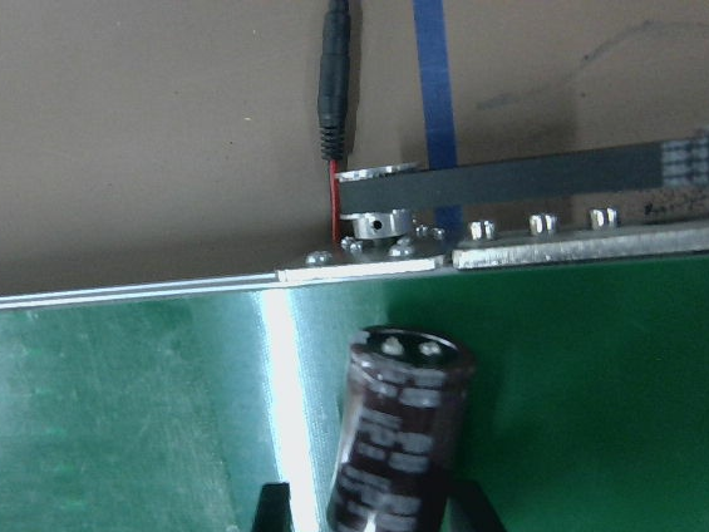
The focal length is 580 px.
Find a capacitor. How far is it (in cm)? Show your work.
Pixel: (407, 375)
Opposite edges: (341, 434), (452, 456)
Size in the image = √((452 − 341)² + (456 − 434)²) = 113 px
Physical size ≈ 2.8 cm
Distance = focal length × physical size / size in the image = 580 × 2.8 / 113 = 14.4 cm
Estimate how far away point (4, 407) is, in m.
0.214
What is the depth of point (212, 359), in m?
0.178
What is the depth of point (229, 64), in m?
0.225
